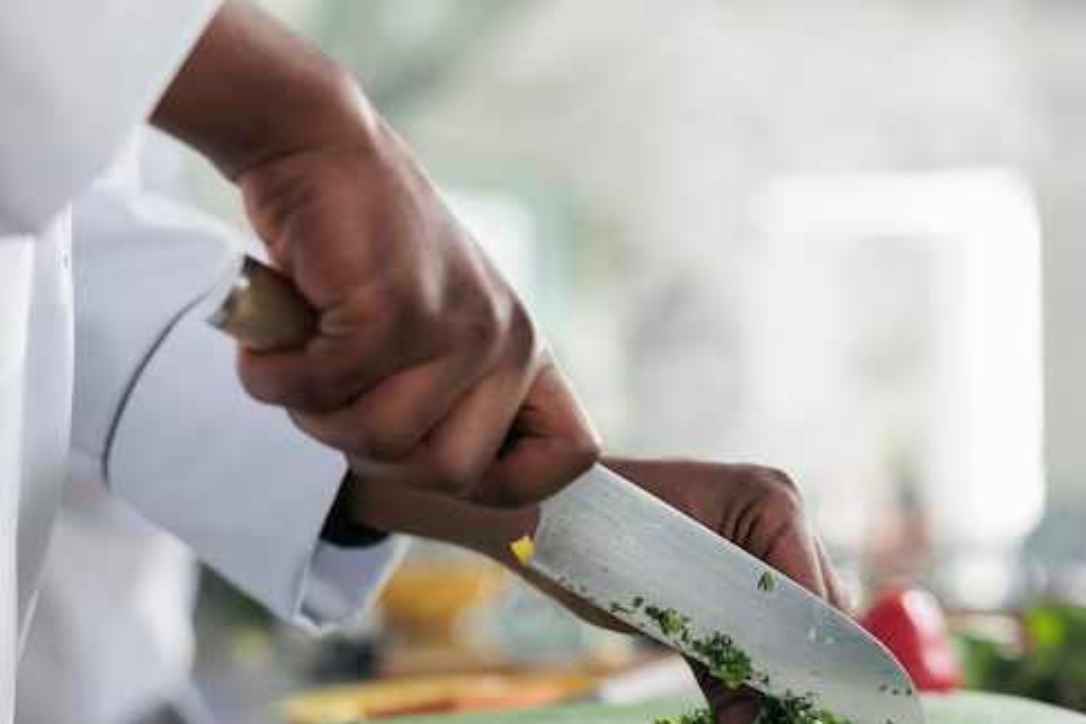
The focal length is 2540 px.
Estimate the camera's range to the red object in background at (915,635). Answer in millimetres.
1329 mm
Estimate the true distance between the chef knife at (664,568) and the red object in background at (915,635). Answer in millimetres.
399 mm
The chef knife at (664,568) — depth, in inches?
37.6 in
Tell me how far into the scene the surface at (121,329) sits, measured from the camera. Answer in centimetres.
127.1 cm
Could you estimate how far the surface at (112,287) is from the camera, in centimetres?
128.6 cm
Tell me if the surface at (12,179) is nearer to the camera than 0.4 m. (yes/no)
No
